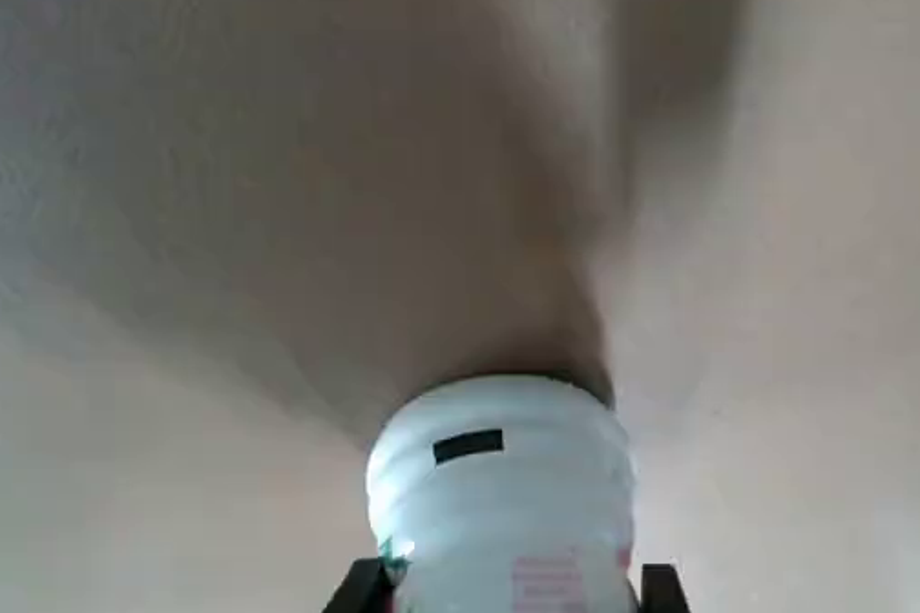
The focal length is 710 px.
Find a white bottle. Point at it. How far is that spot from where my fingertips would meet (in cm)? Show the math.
Where the fingertips would meet: at (518, 591), depth: about 15.6 cm
White bottle: at (499, 478), depth: about 14.1 cm
Ahead = object depth - fingertip depth = 14.1 - 15.6 = -1.5 cm
Right of the fingertips: about -0.3 cm
Down from the fingertips: about -2.7 cm
Distance = sqrt(ahead^2 + right^2 + down^2) = sqrt((-1.5)^2 + (-0.3)^2 + (-2.7)^2) = 3.1 cm
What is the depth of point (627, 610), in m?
0.13
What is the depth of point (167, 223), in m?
0.11
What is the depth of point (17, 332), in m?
0.12
